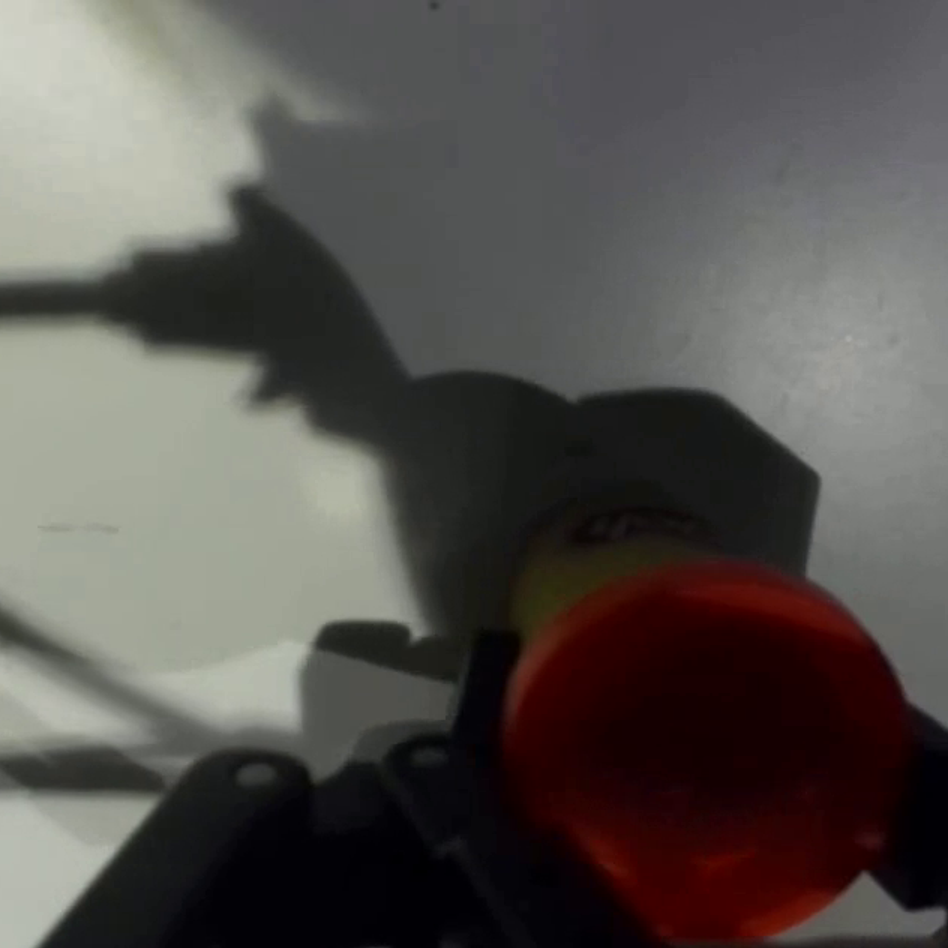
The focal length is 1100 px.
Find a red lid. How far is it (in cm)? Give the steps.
Position in the image: (708, 740)
Edge pixels: (572, 607), (860, 872)
Apparent size = √((860 − 572)² + (872 − 607)²) = 391 px
Real size ≈ 4.9 cm
Depth = focal length × real size / apparent size = 1100 × 4.9 / 391 = 13.8 cm
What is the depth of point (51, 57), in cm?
15.0
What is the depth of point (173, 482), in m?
0.173
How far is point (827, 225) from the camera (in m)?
0.164
